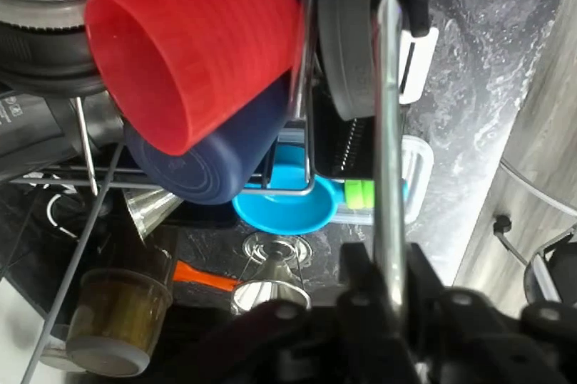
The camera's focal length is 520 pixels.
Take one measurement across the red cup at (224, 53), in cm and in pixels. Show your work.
Physical size ≈ 10.0 cm
Edges: (104, 81), (295, 37)
Apparent size = √((295 - 104)² + (81 - 37)²) = 196 px
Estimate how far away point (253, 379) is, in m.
0.104
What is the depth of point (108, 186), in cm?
40.5
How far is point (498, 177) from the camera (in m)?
1.898
